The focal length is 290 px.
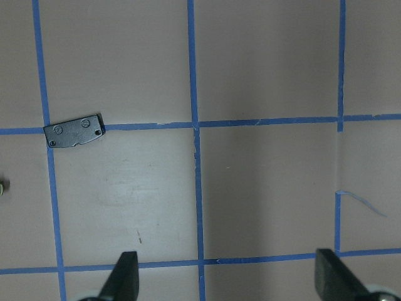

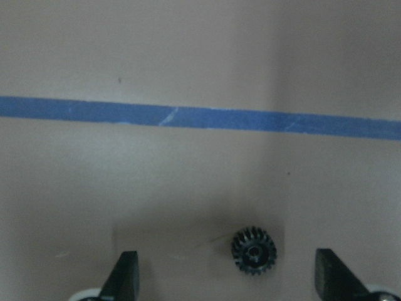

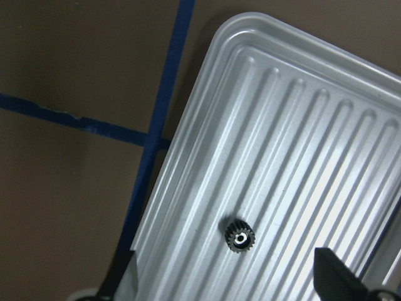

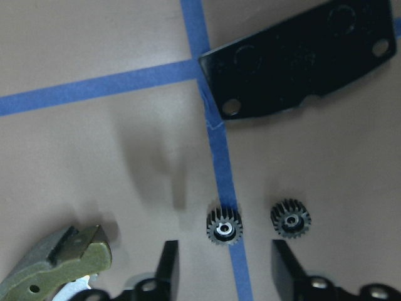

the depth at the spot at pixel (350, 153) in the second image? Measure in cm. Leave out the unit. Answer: 15.0
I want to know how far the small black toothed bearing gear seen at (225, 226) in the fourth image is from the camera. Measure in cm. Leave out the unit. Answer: 17.5
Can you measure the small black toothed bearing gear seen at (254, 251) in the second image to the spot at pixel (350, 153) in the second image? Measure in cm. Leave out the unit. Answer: 7.1
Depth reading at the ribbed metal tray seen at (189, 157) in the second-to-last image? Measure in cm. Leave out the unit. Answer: 21.3
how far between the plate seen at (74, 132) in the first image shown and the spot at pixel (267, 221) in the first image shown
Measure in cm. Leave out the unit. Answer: 35.4
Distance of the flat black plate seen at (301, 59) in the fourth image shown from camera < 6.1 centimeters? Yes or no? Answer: no
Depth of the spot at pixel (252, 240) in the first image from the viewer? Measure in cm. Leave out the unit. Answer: 50.6
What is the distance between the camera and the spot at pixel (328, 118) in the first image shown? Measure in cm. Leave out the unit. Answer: 48.6
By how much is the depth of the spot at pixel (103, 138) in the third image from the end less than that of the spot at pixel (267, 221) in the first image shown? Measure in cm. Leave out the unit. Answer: 36.0
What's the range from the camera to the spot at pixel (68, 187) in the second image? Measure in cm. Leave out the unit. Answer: 14.6
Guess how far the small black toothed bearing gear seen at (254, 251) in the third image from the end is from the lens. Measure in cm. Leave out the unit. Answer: 14.7
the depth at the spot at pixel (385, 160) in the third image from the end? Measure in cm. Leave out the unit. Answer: 15.1
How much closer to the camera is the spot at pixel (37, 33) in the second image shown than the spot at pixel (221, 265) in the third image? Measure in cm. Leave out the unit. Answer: 9.5
